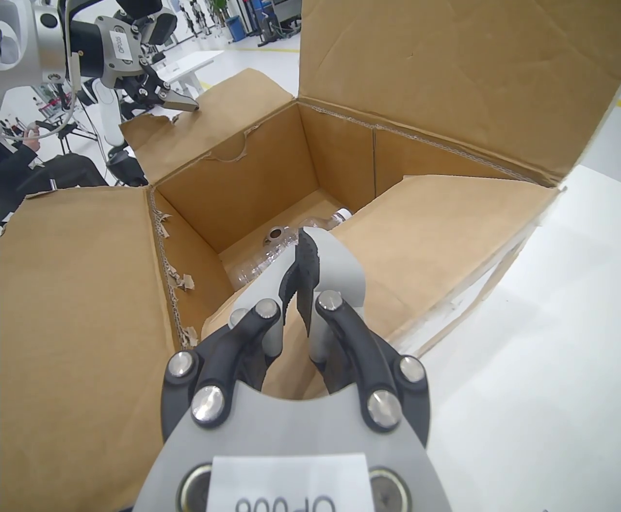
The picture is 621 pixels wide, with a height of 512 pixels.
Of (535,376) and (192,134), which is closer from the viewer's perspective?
(535,376)

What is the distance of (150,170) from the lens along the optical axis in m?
0.304

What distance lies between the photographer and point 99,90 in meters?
1.519

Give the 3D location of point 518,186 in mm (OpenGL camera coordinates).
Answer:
(142, 43, -144)

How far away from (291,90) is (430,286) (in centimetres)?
284.3

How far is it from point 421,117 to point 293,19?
5970 millimetres

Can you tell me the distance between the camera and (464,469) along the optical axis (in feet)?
0.548

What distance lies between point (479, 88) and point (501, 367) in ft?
0.770

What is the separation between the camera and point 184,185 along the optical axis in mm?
313

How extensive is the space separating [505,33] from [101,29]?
0.402 m

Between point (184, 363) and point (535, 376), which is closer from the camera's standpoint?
point (184, 363)

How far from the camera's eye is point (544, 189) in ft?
0.433

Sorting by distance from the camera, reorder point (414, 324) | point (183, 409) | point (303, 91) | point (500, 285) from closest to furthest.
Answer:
point (183, 409), point (414, 324), point (500, 285), point (303, 91)

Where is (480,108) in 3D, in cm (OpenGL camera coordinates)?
(12.5, 10.2, -15.3)

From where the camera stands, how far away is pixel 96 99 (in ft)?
5.161

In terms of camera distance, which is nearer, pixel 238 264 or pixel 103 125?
pixel 238 264

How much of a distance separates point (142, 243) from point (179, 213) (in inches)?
5.54

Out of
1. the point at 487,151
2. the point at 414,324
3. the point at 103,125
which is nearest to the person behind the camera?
the point at 414,324

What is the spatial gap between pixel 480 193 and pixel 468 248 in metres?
0.053

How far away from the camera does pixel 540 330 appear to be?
206 millimetres

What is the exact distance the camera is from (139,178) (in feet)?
6.145

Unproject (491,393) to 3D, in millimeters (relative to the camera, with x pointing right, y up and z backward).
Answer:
(166, -125, -192)

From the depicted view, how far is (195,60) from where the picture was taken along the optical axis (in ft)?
5.745
